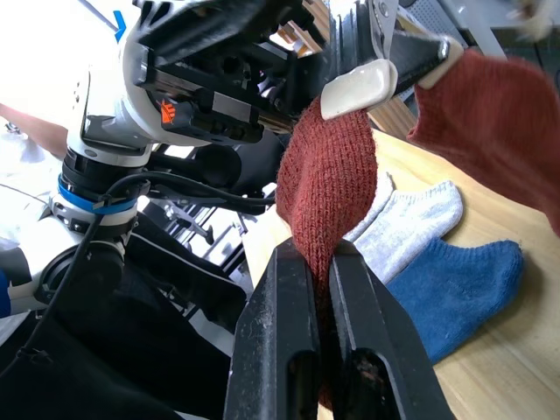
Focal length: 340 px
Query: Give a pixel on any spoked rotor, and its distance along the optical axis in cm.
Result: I'd need a view that shows the spoked rotor, and this one doesn't.
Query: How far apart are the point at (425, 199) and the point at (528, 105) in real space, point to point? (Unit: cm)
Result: 21.3 cm
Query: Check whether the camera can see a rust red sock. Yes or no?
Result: yes
